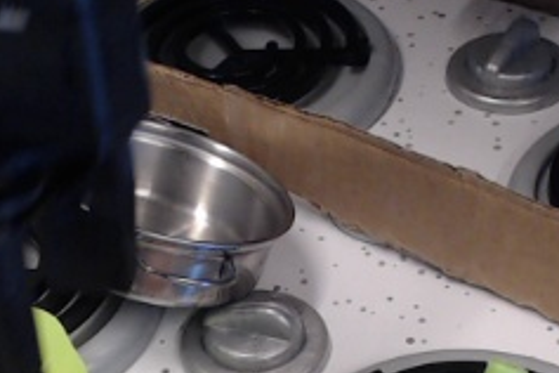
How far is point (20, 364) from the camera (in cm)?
36.1
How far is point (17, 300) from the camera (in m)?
0.351
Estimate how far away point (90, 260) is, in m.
0.419
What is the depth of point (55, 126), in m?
0.345
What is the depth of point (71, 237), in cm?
41.6
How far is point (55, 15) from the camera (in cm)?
32.8
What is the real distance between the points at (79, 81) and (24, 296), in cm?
5.5
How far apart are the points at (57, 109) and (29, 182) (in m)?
0.031
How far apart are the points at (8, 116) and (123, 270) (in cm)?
7.8
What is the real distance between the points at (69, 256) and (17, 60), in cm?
9.1
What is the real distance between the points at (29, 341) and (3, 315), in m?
0.013
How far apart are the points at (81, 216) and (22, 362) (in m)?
0.066
